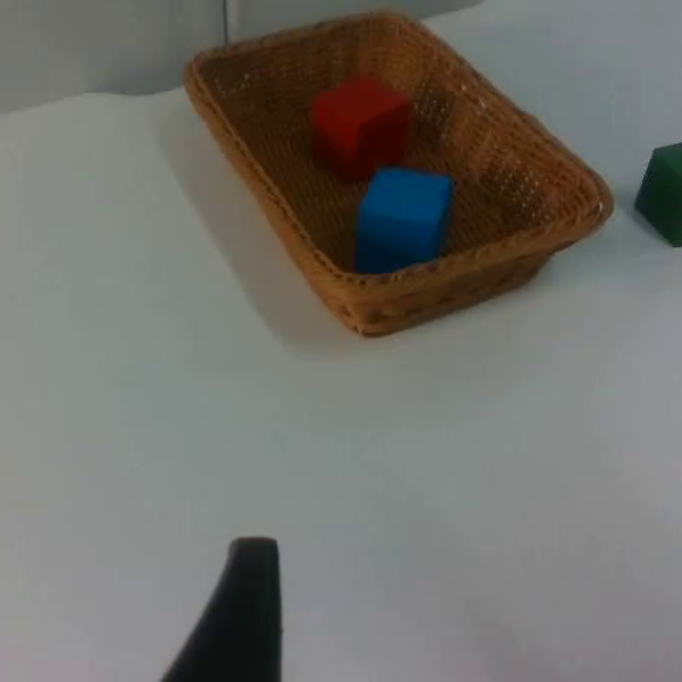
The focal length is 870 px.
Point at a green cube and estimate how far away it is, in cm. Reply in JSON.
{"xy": [664, 193], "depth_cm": 58.9}
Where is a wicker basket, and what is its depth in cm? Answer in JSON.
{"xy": [516, 249], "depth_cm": 50.4}
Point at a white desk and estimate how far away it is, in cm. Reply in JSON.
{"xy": [31, 368], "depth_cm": 54.4}
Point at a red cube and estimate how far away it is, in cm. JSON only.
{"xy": [361, 124], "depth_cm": 60.2}
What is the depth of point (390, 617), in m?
0.425
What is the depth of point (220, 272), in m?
0.598
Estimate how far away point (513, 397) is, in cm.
51.4
